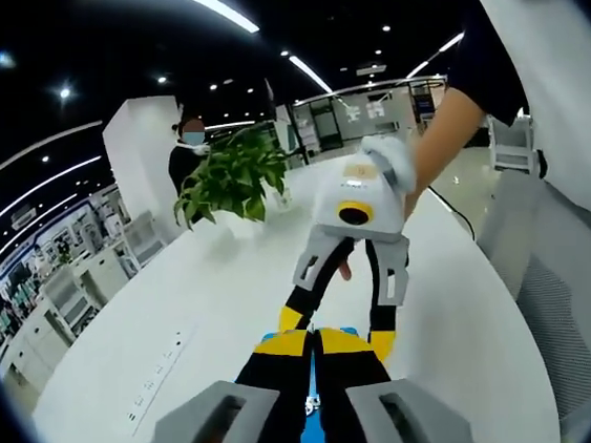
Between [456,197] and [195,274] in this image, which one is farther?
[456,197]

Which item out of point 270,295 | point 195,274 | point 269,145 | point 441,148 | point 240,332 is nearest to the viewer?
point 441,148

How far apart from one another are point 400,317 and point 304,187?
0.909 metres

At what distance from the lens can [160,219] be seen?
267.5 centimetres

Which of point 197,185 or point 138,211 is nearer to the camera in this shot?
point 197,185

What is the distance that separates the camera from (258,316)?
1.219ft

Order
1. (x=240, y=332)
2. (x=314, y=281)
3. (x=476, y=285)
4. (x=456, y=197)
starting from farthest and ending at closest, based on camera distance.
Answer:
(x=456, y=197)
(x=240, y=332)
(x=476, y=285)
(x=314, y=281)

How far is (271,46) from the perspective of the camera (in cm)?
291.1

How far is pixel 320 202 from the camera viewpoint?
16.9 centimetres

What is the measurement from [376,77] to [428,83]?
4.885 feet

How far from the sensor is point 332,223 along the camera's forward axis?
177 mm

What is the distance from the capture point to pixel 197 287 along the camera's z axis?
0.533 m

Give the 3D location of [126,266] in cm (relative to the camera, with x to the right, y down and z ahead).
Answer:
(-200.5, 49.6, 201.3)

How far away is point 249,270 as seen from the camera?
0.535 m

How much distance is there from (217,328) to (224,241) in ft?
1.438

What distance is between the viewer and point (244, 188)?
2.026 feet

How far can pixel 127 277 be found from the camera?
195.8 centimetres

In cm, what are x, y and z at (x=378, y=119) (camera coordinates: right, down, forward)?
(212.4, -271.2, 508.5)

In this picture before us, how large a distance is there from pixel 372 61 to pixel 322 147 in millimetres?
2708

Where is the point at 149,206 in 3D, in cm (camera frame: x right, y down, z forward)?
(-212.7, -23.7, 271.6)

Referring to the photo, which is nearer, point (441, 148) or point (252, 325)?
point (441, 148)

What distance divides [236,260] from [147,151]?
2973 mm

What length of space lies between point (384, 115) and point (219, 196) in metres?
5.761
